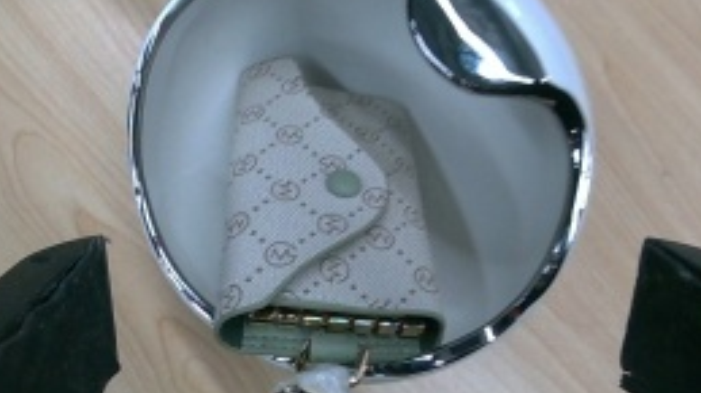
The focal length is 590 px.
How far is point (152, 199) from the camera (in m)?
0.18
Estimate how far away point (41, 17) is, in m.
0.26
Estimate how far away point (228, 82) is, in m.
0.21
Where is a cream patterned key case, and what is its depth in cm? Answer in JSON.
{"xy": [326, 272], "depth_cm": 15.9}
